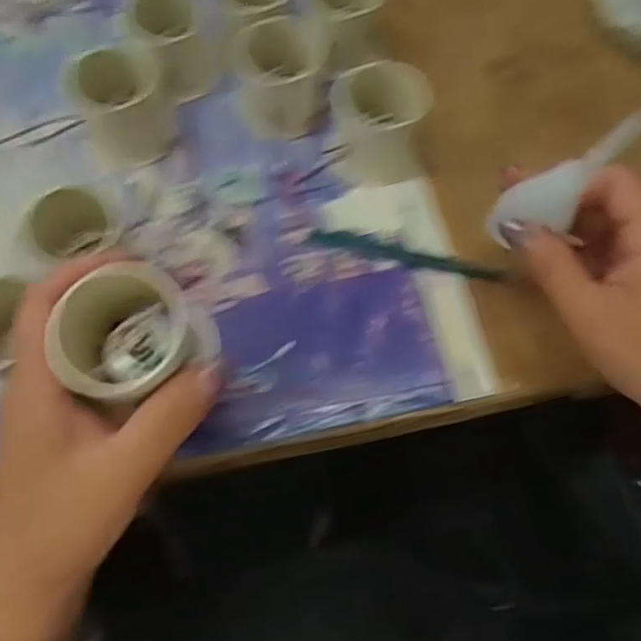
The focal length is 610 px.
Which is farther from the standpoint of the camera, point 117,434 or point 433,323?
point 433,323

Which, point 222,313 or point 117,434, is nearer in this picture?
point 117,434

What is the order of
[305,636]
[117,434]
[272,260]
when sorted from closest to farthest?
[117,434], [305,636], [272,260]

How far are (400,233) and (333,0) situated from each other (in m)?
0.158

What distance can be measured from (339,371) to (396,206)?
11.3 centimetres

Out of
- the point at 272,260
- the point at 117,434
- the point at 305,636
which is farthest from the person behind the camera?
the point at 272,260

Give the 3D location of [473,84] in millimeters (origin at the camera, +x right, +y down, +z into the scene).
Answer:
(108, -167, 433)

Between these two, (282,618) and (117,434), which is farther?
(282,618)

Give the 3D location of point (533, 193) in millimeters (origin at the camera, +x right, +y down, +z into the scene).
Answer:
(97, -57, 277)

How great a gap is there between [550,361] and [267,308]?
163 mm

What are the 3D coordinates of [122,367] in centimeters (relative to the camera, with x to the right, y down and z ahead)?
(-8.4, 2.0, 26.2)

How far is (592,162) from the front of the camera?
244mm

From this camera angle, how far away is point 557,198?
0.884 feet

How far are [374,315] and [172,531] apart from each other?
0.159 meters

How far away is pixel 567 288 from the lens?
0.911ft

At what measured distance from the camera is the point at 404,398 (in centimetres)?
33.6

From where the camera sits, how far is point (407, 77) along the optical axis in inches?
13.89

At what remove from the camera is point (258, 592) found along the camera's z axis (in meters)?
0.327

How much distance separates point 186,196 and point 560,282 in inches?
9.00

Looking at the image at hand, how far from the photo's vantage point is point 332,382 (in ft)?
1.114

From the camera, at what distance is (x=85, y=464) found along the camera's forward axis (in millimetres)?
236

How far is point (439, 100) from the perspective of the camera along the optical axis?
43.0cm

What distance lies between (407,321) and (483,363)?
4.9 cm
